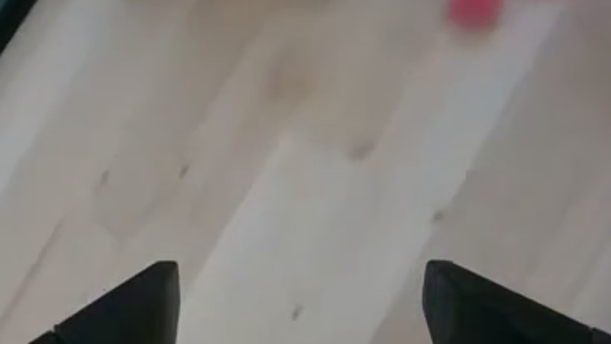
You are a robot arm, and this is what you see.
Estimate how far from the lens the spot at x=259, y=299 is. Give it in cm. about 27.5cm
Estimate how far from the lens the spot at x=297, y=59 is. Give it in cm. about 30.9cm
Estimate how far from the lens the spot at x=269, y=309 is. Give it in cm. about 27.2cm
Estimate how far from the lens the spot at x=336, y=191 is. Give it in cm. about 28.3cm
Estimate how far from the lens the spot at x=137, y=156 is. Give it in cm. about 31.2cm
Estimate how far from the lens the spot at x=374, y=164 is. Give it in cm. about 28.3cm
